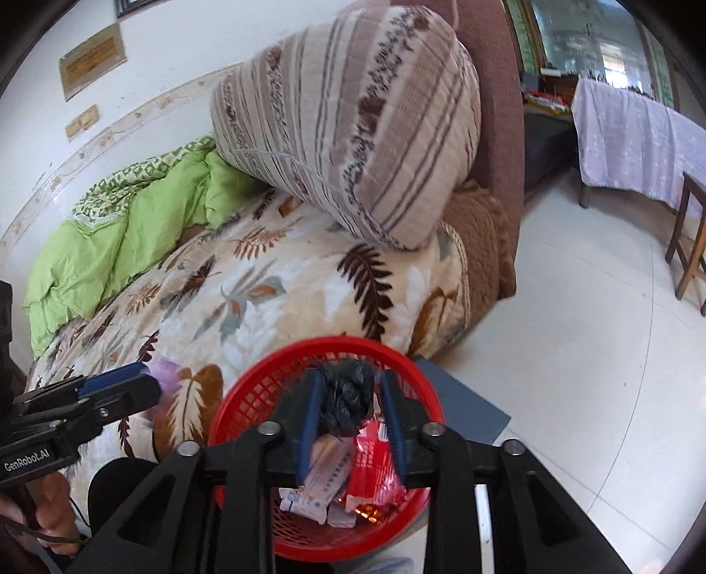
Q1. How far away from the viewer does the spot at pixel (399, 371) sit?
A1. 9.3 inches

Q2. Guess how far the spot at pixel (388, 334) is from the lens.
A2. 13.8 inches

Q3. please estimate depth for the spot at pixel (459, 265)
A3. 15.4 inches

